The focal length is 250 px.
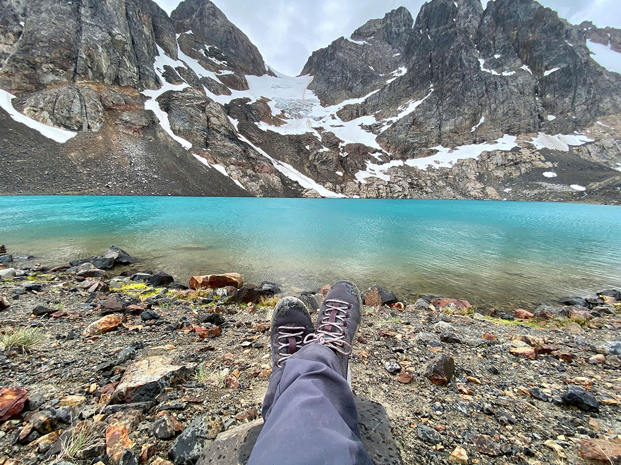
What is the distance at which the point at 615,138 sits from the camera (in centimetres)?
7512

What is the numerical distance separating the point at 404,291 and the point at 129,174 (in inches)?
1929

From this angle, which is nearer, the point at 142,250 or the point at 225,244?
the point at 142,250

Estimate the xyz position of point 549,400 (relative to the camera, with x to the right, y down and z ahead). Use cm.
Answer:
(199, 140, 212)

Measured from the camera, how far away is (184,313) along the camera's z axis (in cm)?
427

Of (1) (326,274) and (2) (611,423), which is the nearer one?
(2) (611,423)

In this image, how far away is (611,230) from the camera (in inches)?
795

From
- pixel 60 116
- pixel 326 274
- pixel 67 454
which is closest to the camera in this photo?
pixel 67 454

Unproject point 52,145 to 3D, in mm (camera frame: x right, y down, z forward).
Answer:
(-39152, -13234, 38688)

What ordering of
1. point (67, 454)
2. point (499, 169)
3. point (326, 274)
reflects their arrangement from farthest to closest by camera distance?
point (499, 169) > point (326, 274) > point (67, 454)

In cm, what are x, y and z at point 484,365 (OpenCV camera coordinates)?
(184, 141, 270)

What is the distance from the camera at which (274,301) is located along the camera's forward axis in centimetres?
517

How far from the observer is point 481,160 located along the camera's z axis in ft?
248

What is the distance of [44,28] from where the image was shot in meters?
47.6

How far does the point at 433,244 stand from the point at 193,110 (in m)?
65.5

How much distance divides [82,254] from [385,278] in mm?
11087

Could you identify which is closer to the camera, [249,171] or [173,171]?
[173,171]

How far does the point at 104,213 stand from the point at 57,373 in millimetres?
23944

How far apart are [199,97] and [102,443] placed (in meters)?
77.2

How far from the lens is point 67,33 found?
49312 millimetres

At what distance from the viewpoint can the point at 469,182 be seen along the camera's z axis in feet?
237

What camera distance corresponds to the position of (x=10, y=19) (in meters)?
46.1

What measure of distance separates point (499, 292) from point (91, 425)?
9222mm
